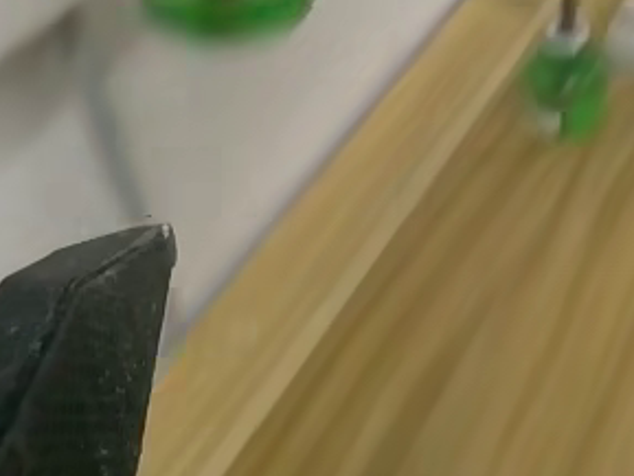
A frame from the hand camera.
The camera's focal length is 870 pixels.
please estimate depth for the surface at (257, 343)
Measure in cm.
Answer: Close to 36.4 cm.
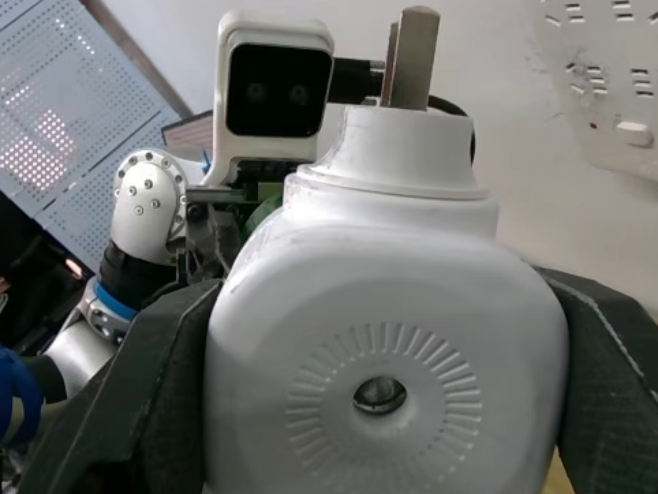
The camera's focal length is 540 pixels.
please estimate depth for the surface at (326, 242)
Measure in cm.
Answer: Close to 7.8 cm.
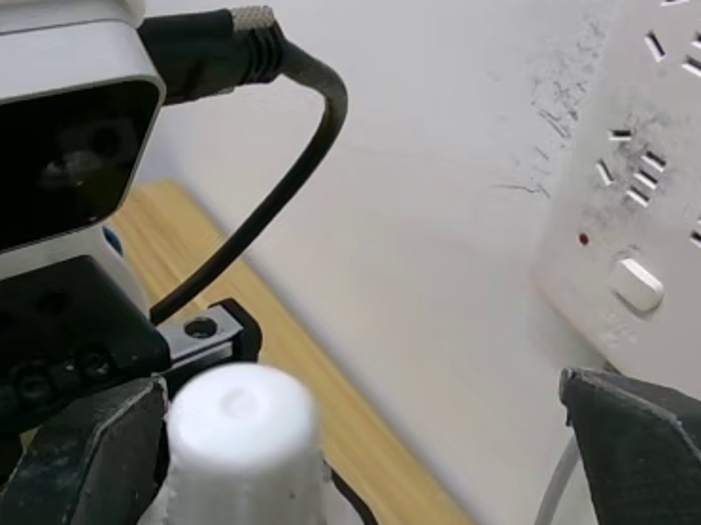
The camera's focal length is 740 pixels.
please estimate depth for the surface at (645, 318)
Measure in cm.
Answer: Close to 23.1 cm.
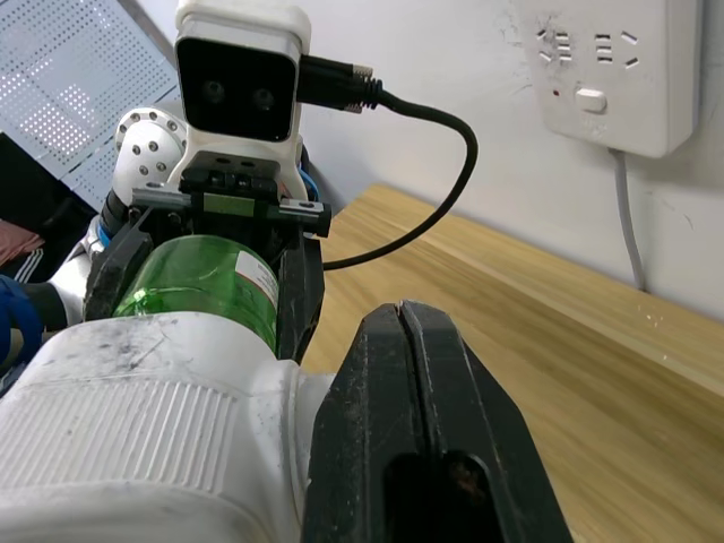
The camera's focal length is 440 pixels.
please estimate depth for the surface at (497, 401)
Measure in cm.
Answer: Close to 6.8 cm.
